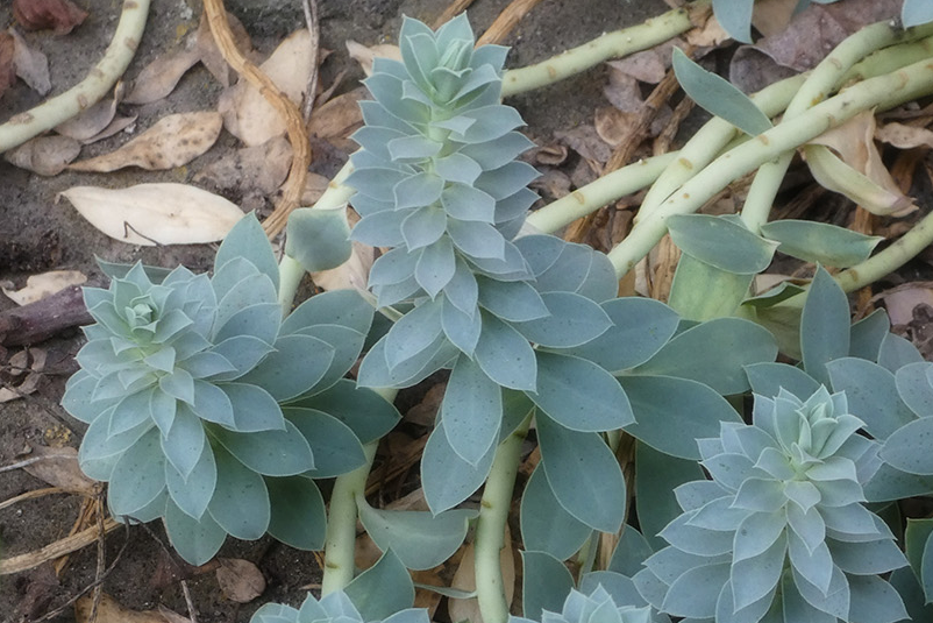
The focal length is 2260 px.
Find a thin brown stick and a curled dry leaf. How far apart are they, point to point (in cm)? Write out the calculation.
Thin brown stick: pixel (230, 44), depth ≈ 72.3 cm
Curled dry leaf: pixel (156, 212), depth ≈ 71.3 cm
Gap in the image plane ≈ 5.9 cm
Depth gap = 72.3 - 71.3 = 1.0 cm
Distance = √(gap in the image plane² + depth gap²) = √(5.9² + 1.0²) = 6.0 cm
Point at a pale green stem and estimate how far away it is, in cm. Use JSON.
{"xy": [784, 146], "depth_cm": 66.7}
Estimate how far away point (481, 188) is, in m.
0.571
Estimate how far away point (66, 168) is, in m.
0.725
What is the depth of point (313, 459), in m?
0.601
